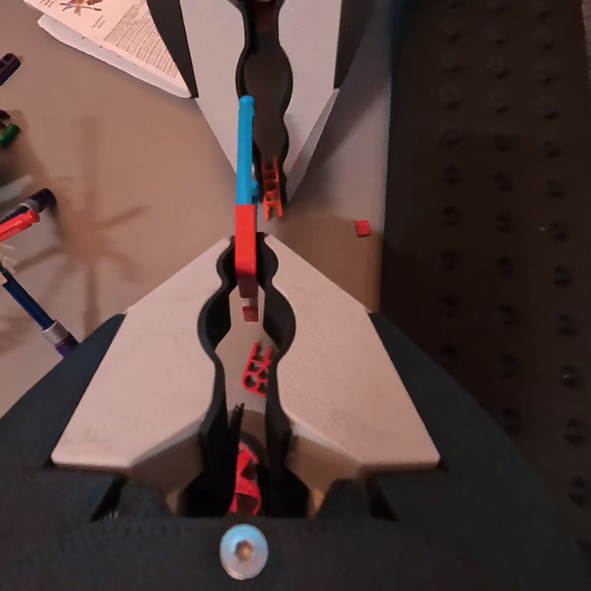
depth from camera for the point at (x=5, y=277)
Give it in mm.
I'd estimate 163 mm.
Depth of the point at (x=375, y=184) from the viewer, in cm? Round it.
Estimated at 22 cm.
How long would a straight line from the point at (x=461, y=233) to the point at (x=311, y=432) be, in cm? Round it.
roughly 15 cm
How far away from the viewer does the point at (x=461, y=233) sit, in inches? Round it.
It's roughly 8 in from the lens.
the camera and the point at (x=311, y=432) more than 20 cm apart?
no
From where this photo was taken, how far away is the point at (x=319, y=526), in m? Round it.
The depth is 0.05 m.
